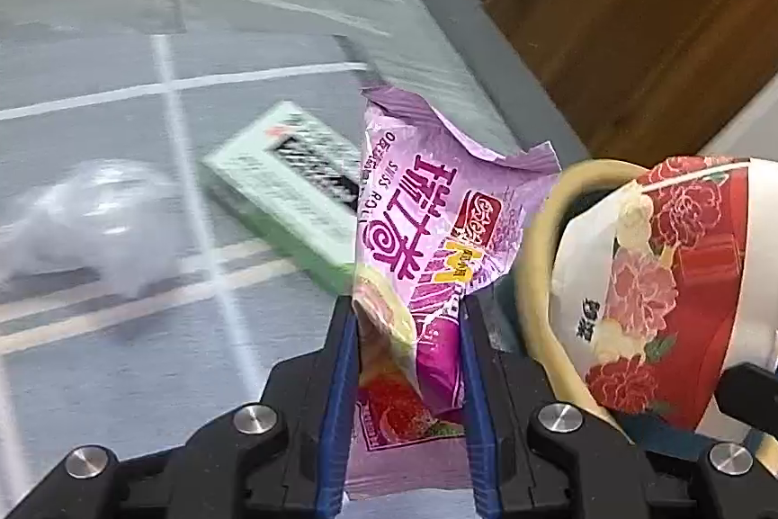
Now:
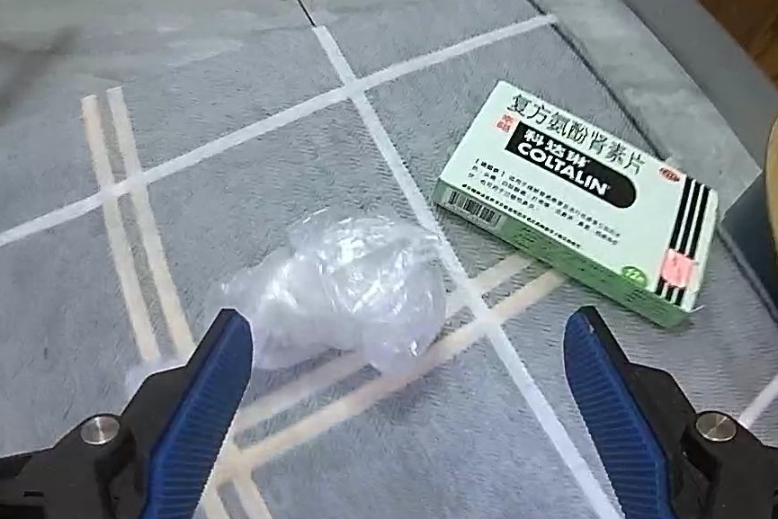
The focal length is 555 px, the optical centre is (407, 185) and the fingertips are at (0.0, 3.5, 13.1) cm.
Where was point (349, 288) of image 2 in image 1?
[96, 206]
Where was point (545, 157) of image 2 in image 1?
[298, 164]
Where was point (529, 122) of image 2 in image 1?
[297, 136]
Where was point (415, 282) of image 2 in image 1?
[143, 211]
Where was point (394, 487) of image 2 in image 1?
[107, 398]
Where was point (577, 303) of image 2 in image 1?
[303, 290]
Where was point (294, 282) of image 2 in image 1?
[62, 196]
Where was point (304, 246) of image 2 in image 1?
[79, 173]
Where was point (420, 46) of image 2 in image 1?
[237, 65]
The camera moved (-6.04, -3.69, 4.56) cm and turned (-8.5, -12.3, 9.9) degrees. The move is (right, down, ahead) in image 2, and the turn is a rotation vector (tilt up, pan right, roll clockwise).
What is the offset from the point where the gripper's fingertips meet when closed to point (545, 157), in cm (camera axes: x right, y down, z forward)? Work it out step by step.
In image 1: (298, 164)
Lens distortion: small
With the camera's turn undone = (298, 164) rotated by (8.5, 12.3, -9.9) degrees = (408, 91)
Shift in x = 408 - 545 = -137 px
Pixels from centre = 408 - 407 = 1 px
Depth = (focal length * move right - pixels from centre * move ahead) / shift = (555 * (-6.04) - 1 * 4.56) / (-137) = (-3352.2 - 4.56) / (-137) = -3356.76 / (-137) = 24.5 cm
Right of the camera = (x - centre x) * depth / focal length = (545 - 407) * 24.5 / 555 = 6.1 cm
Down from the camera = (y - centre y) * depth / focal length = (157 - 185) * 24.5 / 555 = -1.2 cm
Offset = (right, down, depth) - fingertips = (6.1, -1.2, 24.5) - (0.0, 3.5, 13.1) = (6.1, -4.7, 11.4) cm
If I closed now, would that point be between the fingertips? no
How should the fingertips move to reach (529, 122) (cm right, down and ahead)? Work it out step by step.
In image 1: (297, 136)
Lens distortion: small
With the camera's turn undone = (297, 136) rotated by (8.5, 12.3, -9.9) degrees = (402, 63)
Shift in x = 402 - 529 = -127 px
Pixels from centre = 402 - 407 = -5 px
Depth = (focal length * move right - pixels from centre * move ahead) / shift = (555 * (-6.04) - (-5) * 4.56) / (-127) = (-3352.2 - (-22.8)) / (-127) = -3329.4 / (-127) = 26.2 cm
Right of the camera = (x - centre x) * depth / focal length = (529 - 407) * 26.2 / 555 = 5.8 cm
Down from the camera = (y - centre y) * depth / focal length = (122 - 185) * 26.2 / 555 = -3.0 cm
Offset = (right, down, depth) - fingertips = (5.8, -3.0, 26.2) - (0.0, 3.5, 13.1) = (5.8, -6.5, 13.1) cm
If I closed now, would that point be between the fingertips? no
